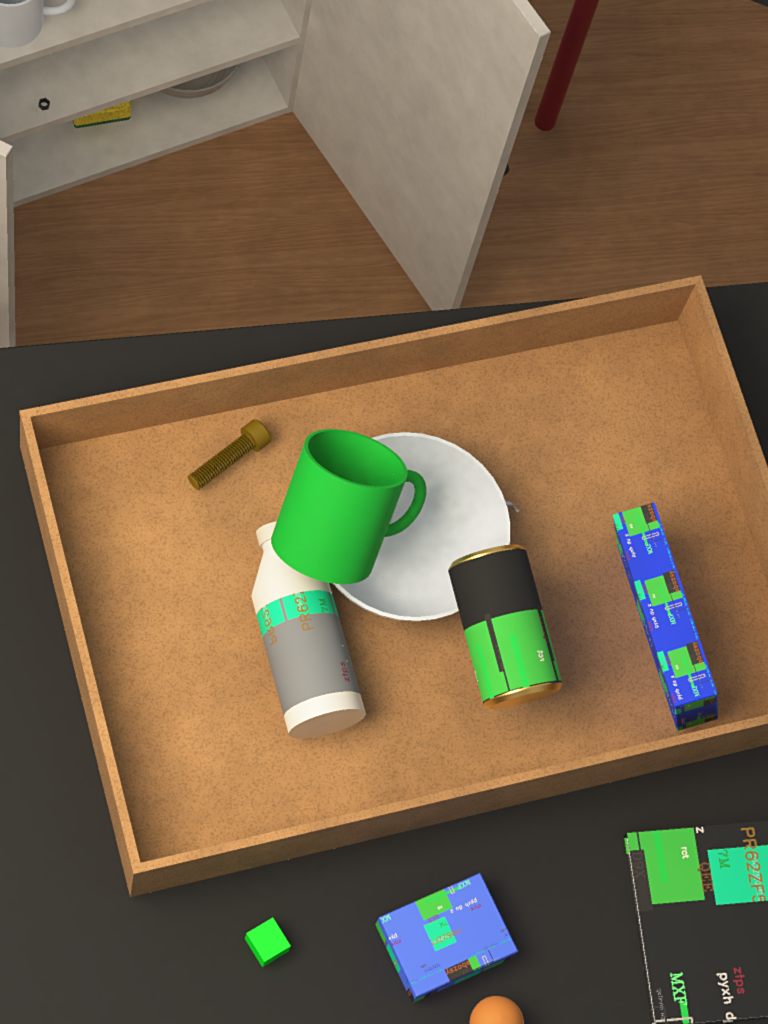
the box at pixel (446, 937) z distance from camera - 2.13 m
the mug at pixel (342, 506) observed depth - 2.11 m
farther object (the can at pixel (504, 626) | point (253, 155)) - point (253, 155)
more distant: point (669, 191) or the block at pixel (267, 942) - point (669, 191)
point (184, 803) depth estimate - 2.17 m
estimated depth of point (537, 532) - 2.29 m
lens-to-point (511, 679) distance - 2.13 m
